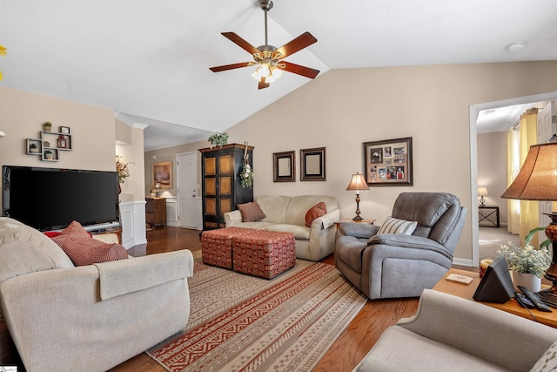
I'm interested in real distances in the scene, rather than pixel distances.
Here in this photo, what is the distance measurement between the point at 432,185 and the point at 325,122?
196 centimetres

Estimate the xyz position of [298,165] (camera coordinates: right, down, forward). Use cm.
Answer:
(37, -39, 488)

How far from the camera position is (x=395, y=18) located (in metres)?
2.54

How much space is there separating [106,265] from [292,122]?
4.02m

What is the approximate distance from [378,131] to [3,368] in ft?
14.3

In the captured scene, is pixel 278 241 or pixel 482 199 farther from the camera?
pixel 482 199

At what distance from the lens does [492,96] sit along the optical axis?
3262 mm

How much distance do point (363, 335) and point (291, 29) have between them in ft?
10.8

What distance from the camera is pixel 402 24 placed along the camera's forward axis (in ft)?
8.57

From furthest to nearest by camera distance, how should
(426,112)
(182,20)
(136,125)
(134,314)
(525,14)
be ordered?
1. (136,125)
2. (426,112)
3. (182,20)
4. (525,14)
5. (134,314)

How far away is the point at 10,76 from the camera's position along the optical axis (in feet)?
9.85

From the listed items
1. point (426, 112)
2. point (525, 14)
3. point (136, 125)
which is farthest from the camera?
point (136, 125)

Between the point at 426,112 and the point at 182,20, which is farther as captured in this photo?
the point at 426,112

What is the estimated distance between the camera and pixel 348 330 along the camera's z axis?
196 centimetres

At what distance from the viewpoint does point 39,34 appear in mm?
2600

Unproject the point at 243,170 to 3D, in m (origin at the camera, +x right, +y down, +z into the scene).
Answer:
(-0.69, -0.31, 5.11)

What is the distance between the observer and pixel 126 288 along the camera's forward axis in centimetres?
153

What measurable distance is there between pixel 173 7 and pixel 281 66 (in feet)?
4.03

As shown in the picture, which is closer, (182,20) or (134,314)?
(134,314)

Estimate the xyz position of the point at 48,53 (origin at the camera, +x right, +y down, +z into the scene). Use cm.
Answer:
(-250, -144, 282)

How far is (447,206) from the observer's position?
2.62m

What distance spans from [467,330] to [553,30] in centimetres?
289

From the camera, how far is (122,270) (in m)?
1.52
